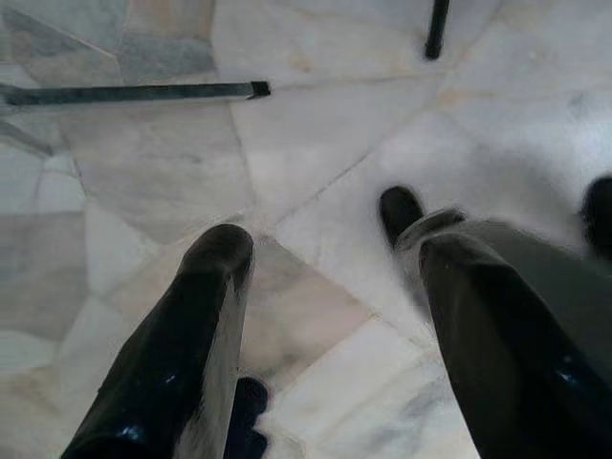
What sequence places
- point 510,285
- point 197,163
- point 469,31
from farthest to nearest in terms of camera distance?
point 197,163 → point 469,31 → point 510,285

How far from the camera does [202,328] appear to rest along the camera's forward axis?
0.197 feet

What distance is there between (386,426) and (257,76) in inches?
25.19

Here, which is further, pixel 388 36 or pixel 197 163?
pixel 197 163

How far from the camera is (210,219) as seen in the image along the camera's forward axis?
2.188 ft

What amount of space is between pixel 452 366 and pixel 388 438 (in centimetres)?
71.9

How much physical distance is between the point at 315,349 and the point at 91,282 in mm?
443

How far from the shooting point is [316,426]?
0.719m

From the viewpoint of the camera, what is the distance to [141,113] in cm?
65.2

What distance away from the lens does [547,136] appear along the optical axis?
576 millimetres

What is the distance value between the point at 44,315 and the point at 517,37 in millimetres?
980

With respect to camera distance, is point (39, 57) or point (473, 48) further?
point (39, 57)

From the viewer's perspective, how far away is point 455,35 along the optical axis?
56.4cm

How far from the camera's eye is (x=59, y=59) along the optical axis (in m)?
0.661

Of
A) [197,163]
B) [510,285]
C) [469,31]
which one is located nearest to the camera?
[510,285]

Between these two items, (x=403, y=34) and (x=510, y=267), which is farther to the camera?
(x=403, y=34)

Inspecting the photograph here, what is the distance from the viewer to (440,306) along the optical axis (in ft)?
0.302

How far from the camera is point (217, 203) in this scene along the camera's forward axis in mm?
660

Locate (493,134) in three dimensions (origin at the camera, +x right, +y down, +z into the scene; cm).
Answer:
(27.7, -14.3, 58.5)

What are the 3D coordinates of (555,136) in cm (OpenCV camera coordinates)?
(36.3, -13.7, 57.4)

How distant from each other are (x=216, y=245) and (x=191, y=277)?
0.058 feet

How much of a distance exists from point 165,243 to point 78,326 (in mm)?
279

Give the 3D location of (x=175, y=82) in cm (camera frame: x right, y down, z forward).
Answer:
(-22.1, -24.0, 63.4)
